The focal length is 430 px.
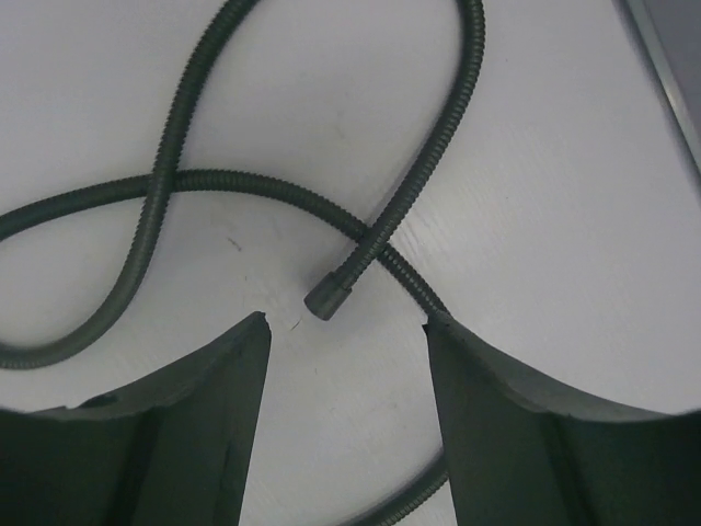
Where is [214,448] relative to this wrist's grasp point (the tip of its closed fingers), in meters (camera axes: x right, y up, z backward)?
(-0.028, -0.020, 0.060)

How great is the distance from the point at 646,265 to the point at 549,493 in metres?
0.30

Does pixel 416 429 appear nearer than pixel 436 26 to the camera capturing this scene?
No

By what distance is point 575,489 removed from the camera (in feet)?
0.18

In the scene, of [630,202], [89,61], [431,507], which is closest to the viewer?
[89,61]

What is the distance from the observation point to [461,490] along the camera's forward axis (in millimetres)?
100

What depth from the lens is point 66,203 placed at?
26.4 cm

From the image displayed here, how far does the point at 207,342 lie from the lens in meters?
0.29

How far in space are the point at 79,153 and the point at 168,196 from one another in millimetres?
71

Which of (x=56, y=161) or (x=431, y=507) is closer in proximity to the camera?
(x=56, y=161)

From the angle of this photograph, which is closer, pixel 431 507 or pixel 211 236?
pixel 211 236

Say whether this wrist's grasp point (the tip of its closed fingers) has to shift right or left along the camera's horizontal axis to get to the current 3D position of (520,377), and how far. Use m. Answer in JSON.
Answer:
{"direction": "right", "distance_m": 0.038}

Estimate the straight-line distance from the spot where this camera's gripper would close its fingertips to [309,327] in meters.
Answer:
0.15

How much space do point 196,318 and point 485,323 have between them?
0.20 meters

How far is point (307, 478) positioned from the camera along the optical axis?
30.8cm

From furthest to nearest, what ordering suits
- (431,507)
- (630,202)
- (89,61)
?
(431,507)
(630,202)
(89,61)

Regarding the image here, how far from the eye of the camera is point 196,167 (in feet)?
0.91

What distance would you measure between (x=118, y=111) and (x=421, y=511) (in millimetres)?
348

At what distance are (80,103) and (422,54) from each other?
221mm

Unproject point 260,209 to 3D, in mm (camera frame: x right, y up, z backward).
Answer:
(-61, 39, -284)

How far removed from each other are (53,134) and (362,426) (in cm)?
28.4

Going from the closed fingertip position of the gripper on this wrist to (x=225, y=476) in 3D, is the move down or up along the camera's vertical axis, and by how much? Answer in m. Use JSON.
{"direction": "down", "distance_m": 0.030}

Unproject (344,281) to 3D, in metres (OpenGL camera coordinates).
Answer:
(-0.005, -0.008, -0.275)

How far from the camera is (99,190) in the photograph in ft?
0.87

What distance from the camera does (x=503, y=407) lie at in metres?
0.07

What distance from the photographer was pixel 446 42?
27.4cm

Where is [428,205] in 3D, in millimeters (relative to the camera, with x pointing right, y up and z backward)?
(52, 42, -287)
